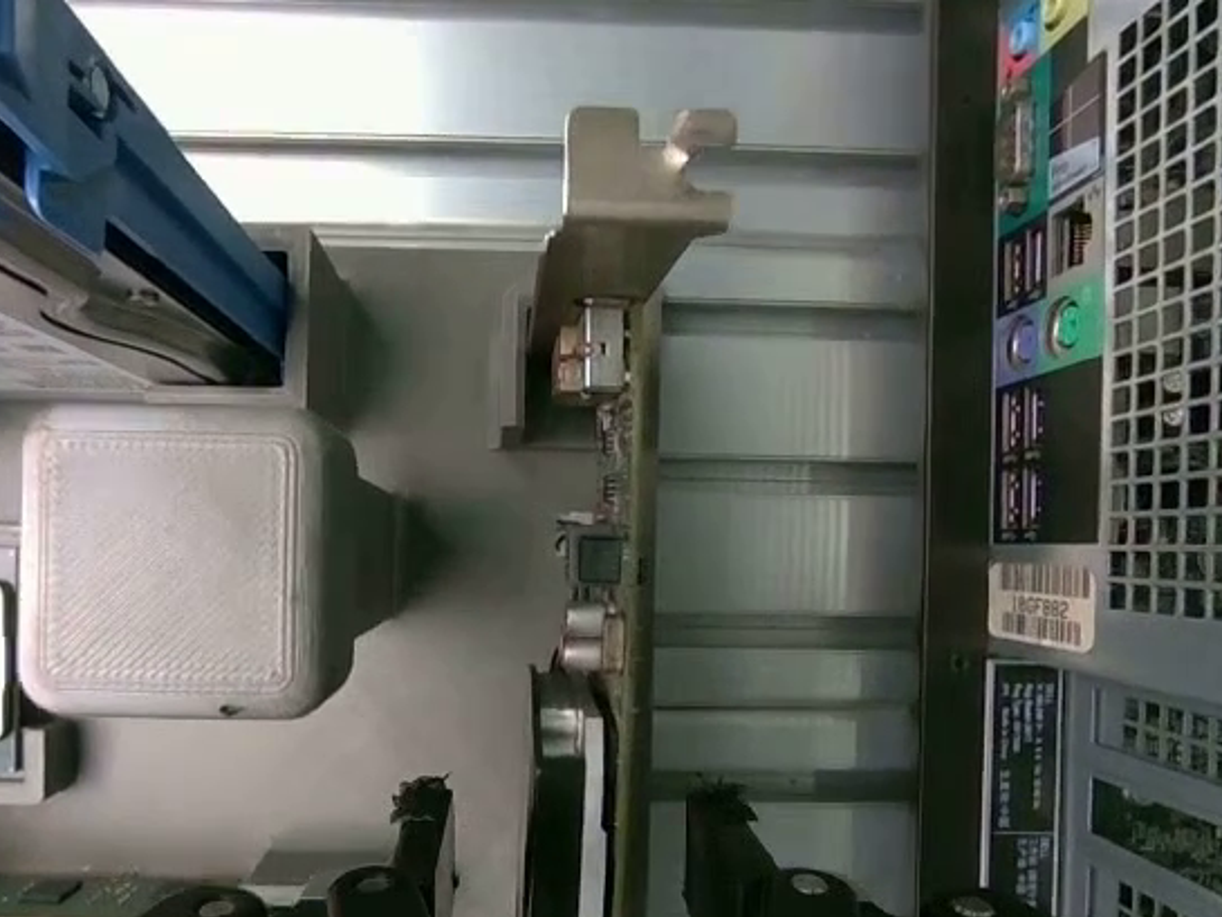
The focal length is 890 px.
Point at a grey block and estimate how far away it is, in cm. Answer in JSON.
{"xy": [189, 572], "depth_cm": 7.8}
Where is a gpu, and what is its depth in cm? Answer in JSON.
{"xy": [608, 563], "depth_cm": 14.5}
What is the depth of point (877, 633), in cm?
22.6
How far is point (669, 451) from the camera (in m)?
0.225
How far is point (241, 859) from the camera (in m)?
0.219
